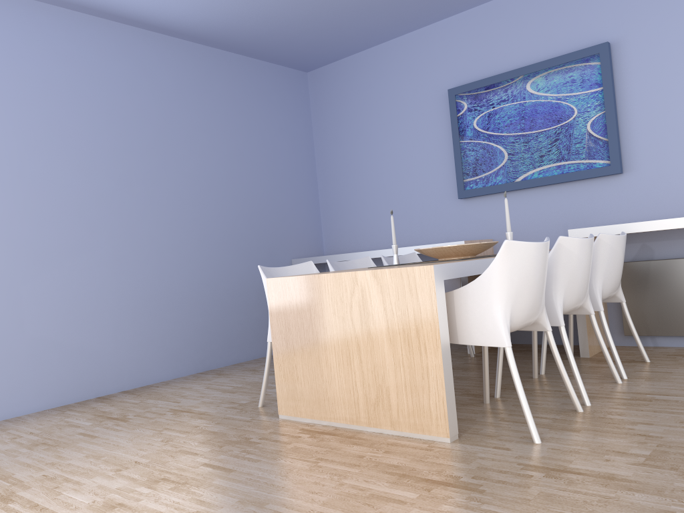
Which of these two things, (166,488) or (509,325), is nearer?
(166,488)

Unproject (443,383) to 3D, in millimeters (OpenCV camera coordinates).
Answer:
(409, 509, 2381)

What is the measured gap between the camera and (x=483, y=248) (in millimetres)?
3366

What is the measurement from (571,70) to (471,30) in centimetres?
95

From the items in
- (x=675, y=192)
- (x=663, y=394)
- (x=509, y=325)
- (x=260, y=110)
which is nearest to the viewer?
(x=509, y=325)

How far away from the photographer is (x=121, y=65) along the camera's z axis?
14.4ft

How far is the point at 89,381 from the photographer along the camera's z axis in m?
4.03

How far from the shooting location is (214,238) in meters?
4.91

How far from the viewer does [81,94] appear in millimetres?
4141

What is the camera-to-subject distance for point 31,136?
12.7 feet

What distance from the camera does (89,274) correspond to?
4083 mm

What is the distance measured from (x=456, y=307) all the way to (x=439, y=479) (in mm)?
749

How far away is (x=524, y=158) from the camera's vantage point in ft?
14.6

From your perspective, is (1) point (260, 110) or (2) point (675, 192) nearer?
(2) point (675, 192)

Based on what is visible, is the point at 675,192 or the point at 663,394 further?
the point at 675,192

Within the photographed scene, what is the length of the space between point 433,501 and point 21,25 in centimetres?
387

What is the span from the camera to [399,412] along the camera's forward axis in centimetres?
253

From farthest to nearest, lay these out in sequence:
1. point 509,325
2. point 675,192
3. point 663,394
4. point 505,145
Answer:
point 505,145, point 675,192, point 663,394, point 509,325

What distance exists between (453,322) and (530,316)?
1.05ft

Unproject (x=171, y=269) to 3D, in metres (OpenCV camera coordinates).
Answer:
(-1.32, 0.10, 4.58)

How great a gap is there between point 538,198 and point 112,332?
3268mm

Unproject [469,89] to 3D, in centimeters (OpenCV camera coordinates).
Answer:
(101, -133, 472)

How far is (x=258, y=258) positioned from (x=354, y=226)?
990mm
